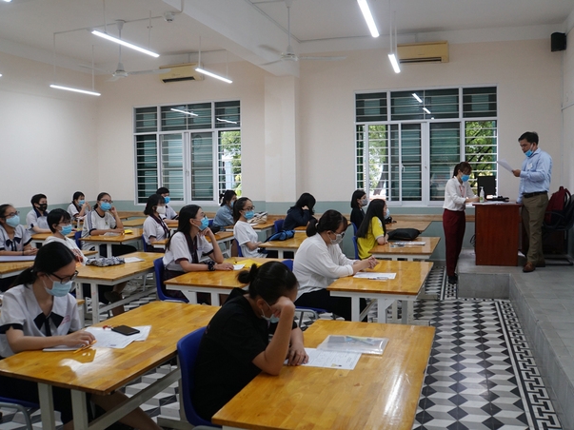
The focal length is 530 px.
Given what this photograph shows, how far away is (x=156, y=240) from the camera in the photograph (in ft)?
22.1

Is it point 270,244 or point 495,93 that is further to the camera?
point 495,93

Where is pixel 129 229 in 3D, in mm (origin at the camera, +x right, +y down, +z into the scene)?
(-2352, 221, 7926)

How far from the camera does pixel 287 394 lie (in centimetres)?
200

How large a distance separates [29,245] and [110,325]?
11.3 feet

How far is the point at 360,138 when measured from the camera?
948cm

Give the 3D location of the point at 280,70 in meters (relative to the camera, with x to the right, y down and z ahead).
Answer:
(-0.11, -2.47, 9.05)

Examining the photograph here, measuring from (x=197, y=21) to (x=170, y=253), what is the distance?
2.91 meters

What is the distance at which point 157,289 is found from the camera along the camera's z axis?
14.9 feet

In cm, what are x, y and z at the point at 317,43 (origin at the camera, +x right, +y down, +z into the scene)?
(54, -306, 940)

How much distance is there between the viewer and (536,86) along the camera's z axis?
8.41 m

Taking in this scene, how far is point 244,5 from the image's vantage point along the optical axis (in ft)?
23.9

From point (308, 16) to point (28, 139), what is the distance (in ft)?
18.3

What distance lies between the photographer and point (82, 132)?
1090 cm

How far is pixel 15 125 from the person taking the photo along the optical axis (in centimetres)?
942

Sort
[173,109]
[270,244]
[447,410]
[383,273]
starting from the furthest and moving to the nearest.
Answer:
1. [173,109]
2. [270,244]
3. [383,273]
4. [447,410]

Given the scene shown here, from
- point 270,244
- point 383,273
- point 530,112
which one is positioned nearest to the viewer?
point 383,273

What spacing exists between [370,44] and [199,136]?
3.79m

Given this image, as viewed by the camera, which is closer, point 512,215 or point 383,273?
point 383,273

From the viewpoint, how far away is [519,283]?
228 inches

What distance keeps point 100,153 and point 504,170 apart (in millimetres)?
8041

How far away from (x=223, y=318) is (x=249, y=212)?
417 centimetres
